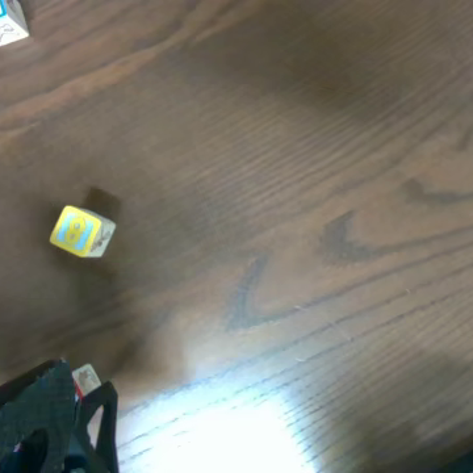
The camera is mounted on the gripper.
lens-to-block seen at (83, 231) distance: 30.8 centimeters
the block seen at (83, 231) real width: 3.8 centimeters
